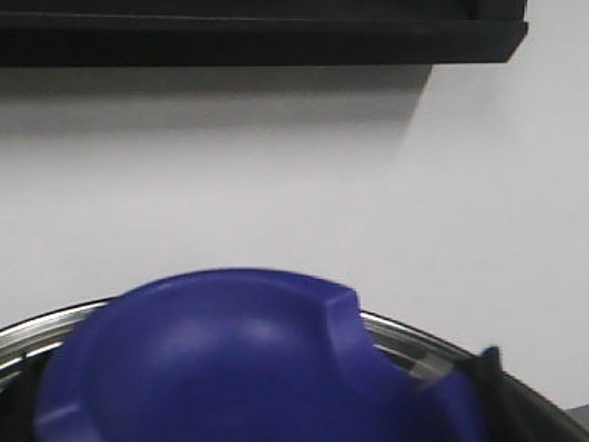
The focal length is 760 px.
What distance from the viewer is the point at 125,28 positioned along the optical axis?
327 mm

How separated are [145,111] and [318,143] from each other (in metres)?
0.114

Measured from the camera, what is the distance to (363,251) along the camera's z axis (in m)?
0.515

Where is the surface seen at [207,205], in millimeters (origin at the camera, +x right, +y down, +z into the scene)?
(-52, -9, 452)

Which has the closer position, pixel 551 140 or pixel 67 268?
pixel 67 268

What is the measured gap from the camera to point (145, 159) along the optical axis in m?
0.425

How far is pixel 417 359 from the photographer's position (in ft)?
0.673

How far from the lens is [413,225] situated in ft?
1.731

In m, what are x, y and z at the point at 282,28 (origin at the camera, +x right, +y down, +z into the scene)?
(-0.006, -0.093, 0.365)

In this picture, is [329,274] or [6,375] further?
[329,274]

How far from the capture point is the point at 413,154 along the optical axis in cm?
51.1

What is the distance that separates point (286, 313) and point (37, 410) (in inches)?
1.64

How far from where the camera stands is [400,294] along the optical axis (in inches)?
21.26

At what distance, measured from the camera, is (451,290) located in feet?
1.837

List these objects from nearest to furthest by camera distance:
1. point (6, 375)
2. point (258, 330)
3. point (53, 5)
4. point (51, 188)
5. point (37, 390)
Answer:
point (37, 390)
point (258, 330)
point (6, 375)
point (53, 5)
point (51, 188)

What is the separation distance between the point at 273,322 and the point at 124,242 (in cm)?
32.5

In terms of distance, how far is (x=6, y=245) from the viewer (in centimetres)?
40.3

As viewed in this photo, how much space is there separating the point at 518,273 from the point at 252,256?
22.6 cm

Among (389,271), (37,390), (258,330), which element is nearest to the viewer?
(37,390)

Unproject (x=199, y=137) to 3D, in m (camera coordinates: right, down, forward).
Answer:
(-0.055, -0.048, 0.437)

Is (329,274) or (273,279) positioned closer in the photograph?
(273,279)
